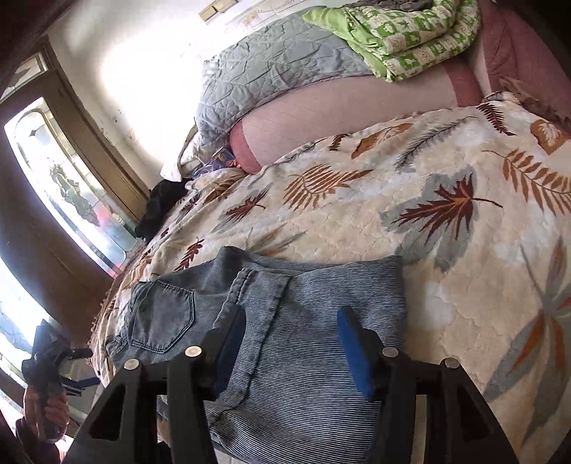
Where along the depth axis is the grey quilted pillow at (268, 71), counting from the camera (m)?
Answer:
0.440 m
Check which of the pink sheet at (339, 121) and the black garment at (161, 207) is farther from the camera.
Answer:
the black garment
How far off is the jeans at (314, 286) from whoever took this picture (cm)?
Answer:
19.8 cm
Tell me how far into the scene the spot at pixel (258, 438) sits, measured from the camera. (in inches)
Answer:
3.9 in
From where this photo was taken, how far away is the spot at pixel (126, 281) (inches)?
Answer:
23.0 in
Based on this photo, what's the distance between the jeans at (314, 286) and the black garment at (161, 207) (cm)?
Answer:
83.9 cm
